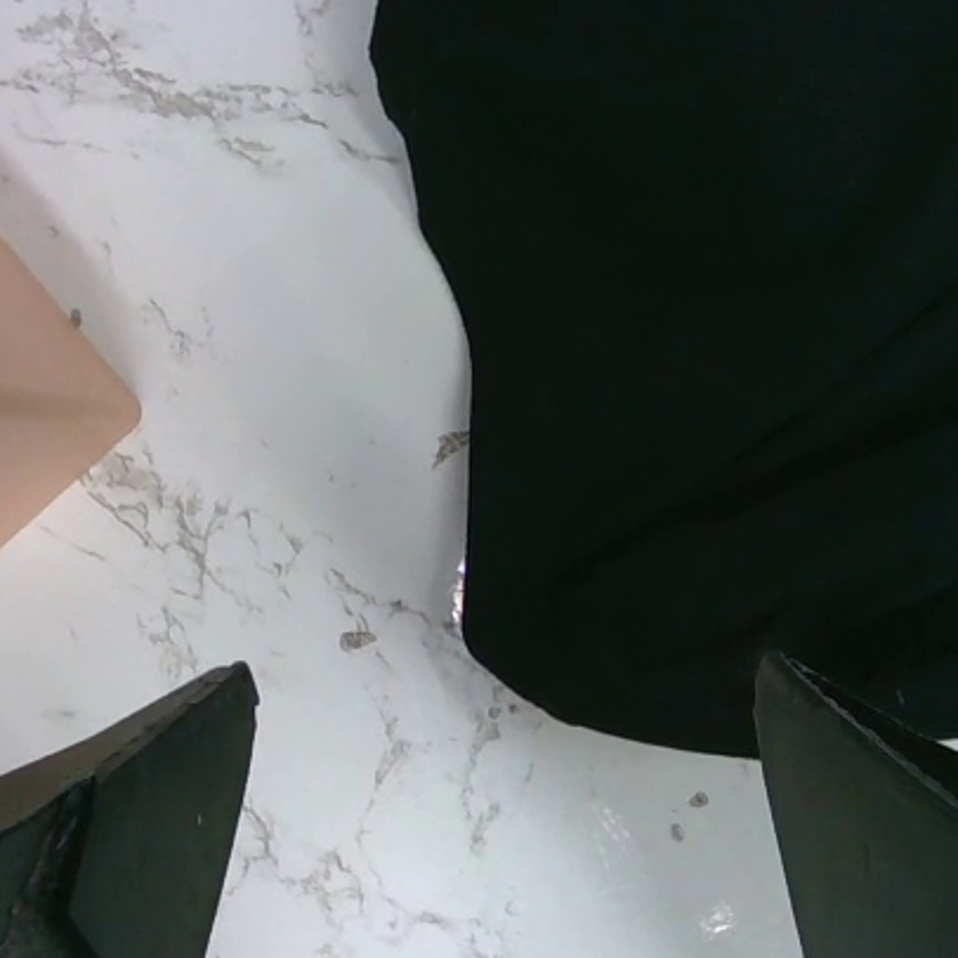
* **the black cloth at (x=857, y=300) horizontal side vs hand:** right
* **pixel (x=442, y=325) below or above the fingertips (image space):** above
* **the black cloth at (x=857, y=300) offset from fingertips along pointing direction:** 113mm
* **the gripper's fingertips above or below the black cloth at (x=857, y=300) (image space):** below
